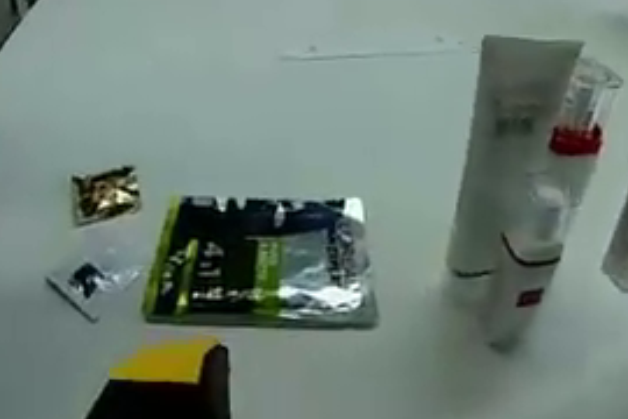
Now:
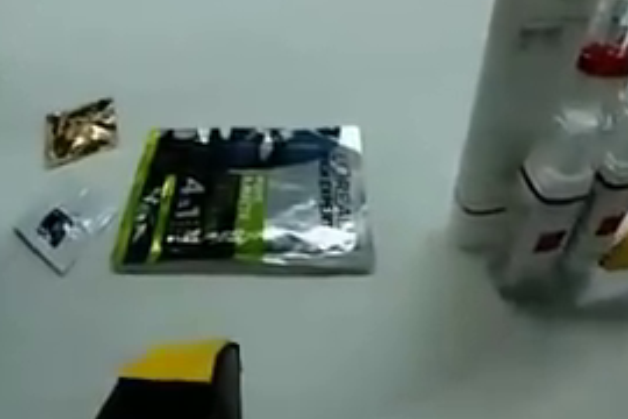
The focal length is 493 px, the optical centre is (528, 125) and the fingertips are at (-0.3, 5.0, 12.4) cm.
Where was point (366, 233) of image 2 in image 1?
[370, 293]
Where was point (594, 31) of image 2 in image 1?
[563, 115]
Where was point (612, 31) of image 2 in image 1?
[579, 115]
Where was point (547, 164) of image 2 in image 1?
[525, 232]
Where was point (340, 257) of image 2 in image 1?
[348, 313]
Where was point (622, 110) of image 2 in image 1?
[588, 185]
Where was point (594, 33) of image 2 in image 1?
[564, 117]
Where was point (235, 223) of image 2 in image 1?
[253, 283]
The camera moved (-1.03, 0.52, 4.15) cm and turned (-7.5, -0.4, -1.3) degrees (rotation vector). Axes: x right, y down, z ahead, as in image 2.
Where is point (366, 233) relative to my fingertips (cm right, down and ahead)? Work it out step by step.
Match in image 1: (370, 293)
Lens distortion: too large to triangulate
Depth ≈ 27.4 cm
Right of the camera ≈ -9.5 cm
Down from the camera ≈ 6.4 cm
Offset = (right, down, depth) − fingertips = (-9.5, 6.4, 27.4) − (-0.3, 5.0, 12.4) = (-9.2, 1.4, 15.0) cm
Between the fingers? no
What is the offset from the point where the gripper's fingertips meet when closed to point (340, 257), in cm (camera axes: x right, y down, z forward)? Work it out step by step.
Match in image 1: (348, 313)
Lens distortion: too large to triangulate
Depth ≈ 25.5 cm
Right of the camera ≈ -10.5 cm
Down from the camera ≈ 7.4 cm
Offset = (right, down, depth) − fingertips = (-10.5, 7.4, 25.5) − (-0.3, 5.0, 12.4) = (-10.2, 2.4, 13.1) cm
Between the fingers? no
